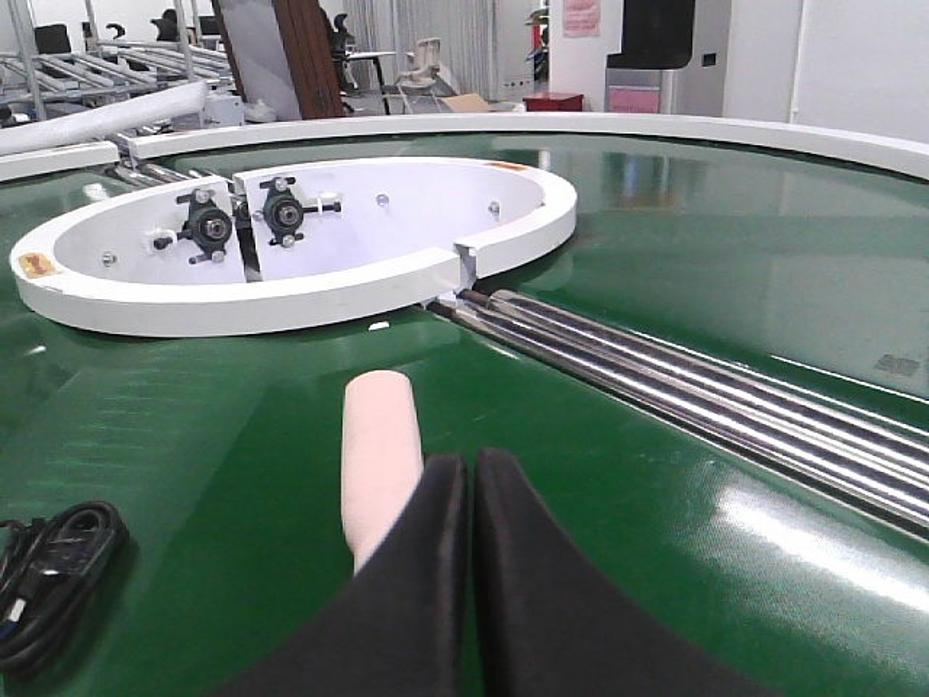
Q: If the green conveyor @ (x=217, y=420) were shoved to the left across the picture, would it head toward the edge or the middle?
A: the edge
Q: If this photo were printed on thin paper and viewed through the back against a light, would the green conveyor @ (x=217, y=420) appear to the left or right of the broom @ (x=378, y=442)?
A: right
